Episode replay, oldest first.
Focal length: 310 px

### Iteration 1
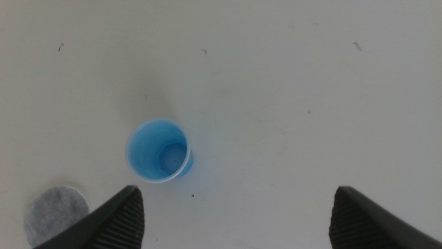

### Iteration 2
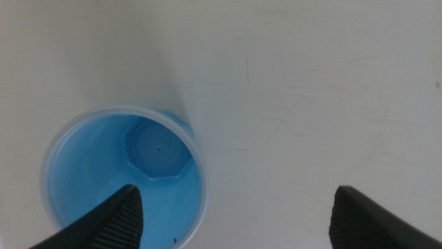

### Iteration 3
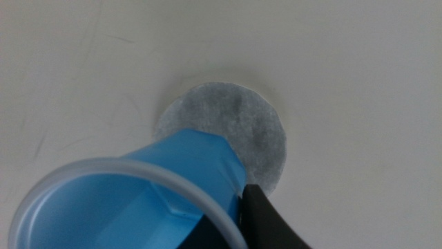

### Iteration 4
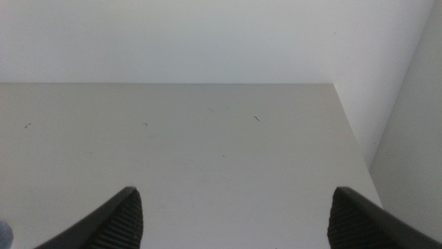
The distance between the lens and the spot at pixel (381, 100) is 71cm.
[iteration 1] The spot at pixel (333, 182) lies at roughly 39cm from the camera.
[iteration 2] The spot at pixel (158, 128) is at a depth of 20cm.
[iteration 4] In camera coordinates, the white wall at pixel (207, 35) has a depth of 62cm.
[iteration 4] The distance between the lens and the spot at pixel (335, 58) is 64cm.
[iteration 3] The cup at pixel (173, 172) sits 16cm from the camera.
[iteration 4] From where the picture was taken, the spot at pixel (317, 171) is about 50cm away.
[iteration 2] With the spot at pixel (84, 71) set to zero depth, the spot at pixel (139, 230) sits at -8cm.
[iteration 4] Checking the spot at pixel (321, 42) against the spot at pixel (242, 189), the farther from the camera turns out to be the spot at pixel (321, 42).
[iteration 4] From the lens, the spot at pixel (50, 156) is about 51cm away.
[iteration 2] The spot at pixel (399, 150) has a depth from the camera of 21cm.
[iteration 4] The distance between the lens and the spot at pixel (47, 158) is 50cm.
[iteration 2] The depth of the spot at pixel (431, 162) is 21cm.
